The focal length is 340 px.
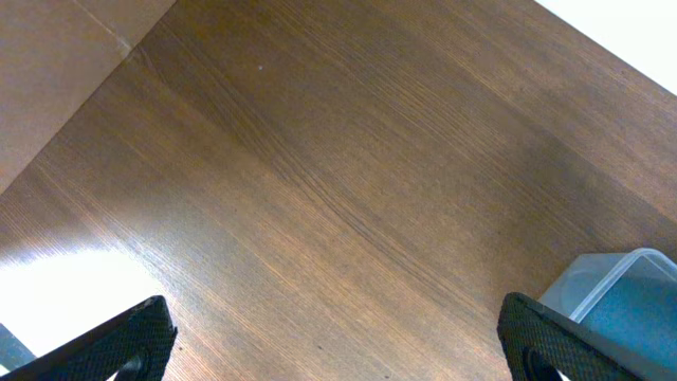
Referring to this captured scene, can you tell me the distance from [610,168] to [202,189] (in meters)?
0.549

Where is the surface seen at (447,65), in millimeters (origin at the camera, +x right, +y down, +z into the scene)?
(151, -177, 480)

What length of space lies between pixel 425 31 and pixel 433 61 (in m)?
0.048

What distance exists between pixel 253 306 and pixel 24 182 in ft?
1.197

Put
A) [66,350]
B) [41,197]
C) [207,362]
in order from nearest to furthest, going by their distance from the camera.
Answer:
[66,350] → [207,362] → [41,197]

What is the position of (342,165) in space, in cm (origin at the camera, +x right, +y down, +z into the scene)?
(0.2, -3.5, 46.5)

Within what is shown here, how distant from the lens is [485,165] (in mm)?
459

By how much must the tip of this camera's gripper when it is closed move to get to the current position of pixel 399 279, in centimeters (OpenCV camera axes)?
(7.7, 8.0, 34.7)

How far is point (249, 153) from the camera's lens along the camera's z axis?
47.0 centimetres

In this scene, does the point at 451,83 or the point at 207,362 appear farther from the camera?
the point at 451,83

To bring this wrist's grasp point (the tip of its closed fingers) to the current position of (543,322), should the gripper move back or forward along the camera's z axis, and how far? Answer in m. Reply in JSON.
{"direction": "back", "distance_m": 0.019}

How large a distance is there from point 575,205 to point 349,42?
0.378 meters

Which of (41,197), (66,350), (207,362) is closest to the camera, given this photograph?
(66,350)

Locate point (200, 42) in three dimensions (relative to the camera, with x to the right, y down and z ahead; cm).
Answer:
(-20.3, -21.5, 49.4)

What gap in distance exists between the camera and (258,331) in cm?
43.9

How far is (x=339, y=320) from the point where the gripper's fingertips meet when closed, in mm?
367

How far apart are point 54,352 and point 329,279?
1.284 ft

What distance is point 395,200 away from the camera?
45.6 cm

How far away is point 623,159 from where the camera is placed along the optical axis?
45.5cm

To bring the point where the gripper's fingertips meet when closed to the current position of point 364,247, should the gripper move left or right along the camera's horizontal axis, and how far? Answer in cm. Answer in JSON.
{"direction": "right", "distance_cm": 3.2}

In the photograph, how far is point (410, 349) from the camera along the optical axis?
431mm

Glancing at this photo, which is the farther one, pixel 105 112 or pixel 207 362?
pixel 105 112

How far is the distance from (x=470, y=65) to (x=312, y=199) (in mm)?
289

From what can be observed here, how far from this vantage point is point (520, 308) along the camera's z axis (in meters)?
0.085

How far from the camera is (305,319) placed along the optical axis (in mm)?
439

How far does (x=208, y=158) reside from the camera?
471mm
